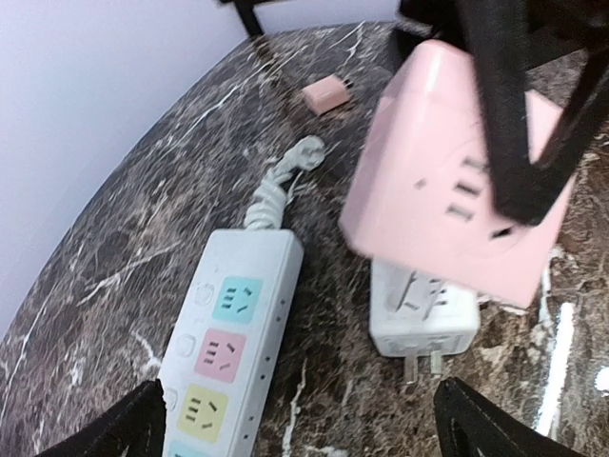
Looking through the wrist camera, on which side of the gripper would you not find the white power strip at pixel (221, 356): right or left?
=> Right.
Using column numbers that increase to the right, is the column of the white plug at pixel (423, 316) the smaller number compared with the white power strip?
=> No.
To tow the white plug toward the nearer side edge of the picture, do you pull it right?
=> Yes.
